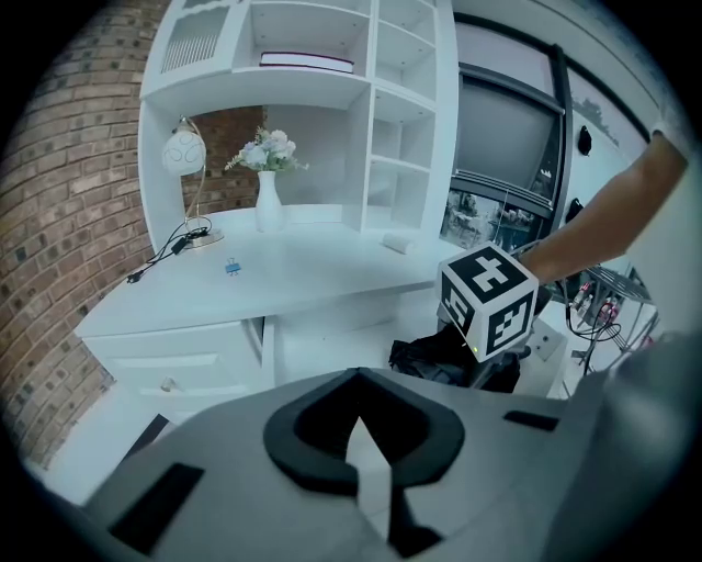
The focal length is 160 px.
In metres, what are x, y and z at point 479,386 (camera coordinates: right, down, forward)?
(0.160, 0.131, 0.160)

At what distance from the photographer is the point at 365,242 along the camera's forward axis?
0.449 metres

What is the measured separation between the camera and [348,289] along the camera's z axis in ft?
0.751

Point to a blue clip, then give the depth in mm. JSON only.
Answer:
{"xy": [233, 268], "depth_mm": 260}

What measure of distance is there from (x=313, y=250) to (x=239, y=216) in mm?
461

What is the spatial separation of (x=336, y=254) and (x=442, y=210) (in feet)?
2.316

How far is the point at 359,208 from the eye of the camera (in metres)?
0.541

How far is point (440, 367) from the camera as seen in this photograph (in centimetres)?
17.7

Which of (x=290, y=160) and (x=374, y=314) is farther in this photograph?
(x=290, y=160)

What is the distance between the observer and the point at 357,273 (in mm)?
272

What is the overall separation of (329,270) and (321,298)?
8.1 centimetres

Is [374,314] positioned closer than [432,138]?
Yes

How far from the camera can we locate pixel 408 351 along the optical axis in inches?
8.17

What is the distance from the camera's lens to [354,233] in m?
0.534

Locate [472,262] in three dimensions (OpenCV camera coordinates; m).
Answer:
(0.108, -0.020, 0.132)

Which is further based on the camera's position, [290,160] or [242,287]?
[290,160]

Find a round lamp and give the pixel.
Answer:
(183, 153)

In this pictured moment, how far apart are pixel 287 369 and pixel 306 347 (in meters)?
0.054

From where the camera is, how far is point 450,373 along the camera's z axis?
0.170 metres
